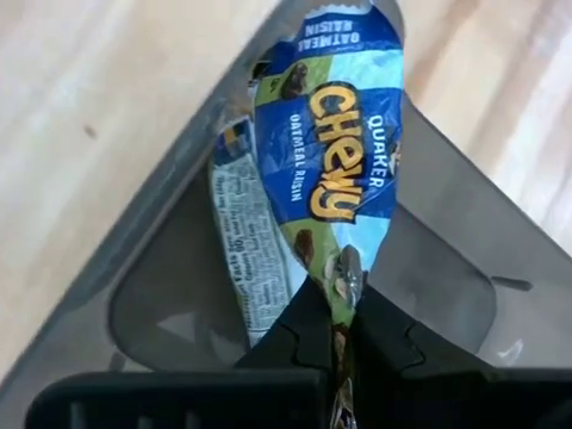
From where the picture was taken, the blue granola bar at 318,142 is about 8.7 cm away.
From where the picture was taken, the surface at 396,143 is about 8.7 cm away.
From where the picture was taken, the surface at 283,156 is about 9.0 cm away.
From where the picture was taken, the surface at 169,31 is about 15.5 cm away.
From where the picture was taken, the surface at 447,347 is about 6.4 cm away.
